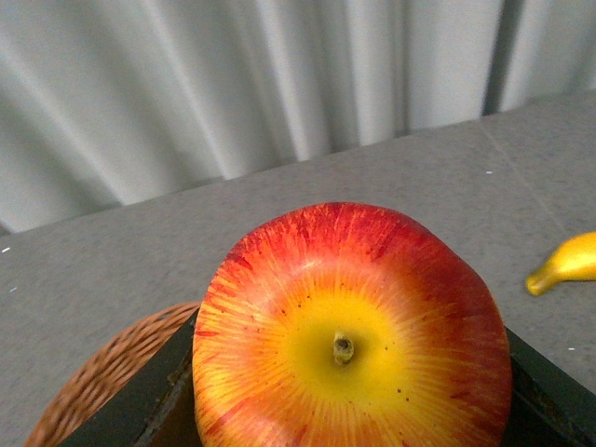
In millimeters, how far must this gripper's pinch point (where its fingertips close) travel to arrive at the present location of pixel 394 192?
342

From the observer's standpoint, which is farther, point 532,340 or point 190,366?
point 532,340

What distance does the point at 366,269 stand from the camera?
0.07 metres

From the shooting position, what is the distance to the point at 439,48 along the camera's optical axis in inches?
16.43

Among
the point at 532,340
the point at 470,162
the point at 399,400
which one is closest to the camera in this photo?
the point at 399,400

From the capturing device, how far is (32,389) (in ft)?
1.14

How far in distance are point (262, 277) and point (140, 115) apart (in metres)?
0.43

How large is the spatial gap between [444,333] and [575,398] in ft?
0.08

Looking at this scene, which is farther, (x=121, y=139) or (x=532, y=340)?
(x=121, y=139)

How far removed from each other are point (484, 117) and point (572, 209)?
0.571 ft

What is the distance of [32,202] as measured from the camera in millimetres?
481

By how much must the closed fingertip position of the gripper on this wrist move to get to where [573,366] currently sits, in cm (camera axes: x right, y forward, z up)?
(19.4, 16.9, -8.0)

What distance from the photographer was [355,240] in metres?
0.07

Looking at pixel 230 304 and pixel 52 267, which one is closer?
pixel 230 304

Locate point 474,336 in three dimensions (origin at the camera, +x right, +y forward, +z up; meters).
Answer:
(0.031, 0.065, -0.019)

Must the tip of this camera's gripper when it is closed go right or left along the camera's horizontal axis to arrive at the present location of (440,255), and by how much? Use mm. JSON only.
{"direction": "right", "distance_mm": 19}

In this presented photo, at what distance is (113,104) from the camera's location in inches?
15.91

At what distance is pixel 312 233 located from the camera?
74 mm

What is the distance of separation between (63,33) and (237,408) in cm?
41.3

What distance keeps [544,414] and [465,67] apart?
0.44m

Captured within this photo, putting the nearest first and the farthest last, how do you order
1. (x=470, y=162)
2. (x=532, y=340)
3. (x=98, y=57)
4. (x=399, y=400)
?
1. (x=399, y=400)
2. (x=532, y=340)
3. (x=98, y=57)
4. (x=470, y=162)

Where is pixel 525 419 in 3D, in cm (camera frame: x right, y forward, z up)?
(4.3, 7.0, -3.6)

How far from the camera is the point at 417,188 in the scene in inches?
16.48

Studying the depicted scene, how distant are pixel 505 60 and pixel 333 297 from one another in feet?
1.63

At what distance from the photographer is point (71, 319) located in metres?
0.39

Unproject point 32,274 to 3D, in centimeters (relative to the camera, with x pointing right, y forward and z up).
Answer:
(-32.6, 45.1, -5.6)

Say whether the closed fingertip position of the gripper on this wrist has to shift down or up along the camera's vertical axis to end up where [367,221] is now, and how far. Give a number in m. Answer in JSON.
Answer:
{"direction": "up", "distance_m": 0.023}
